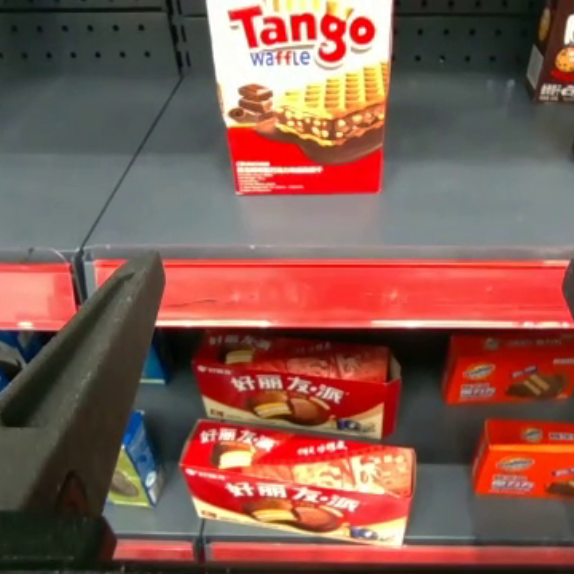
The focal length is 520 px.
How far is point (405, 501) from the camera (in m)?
0.500
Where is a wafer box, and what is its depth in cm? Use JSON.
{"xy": [306, 96], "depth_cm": 30.0}
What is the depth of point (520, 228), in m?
0.312
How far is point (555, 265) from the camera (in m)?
0.294
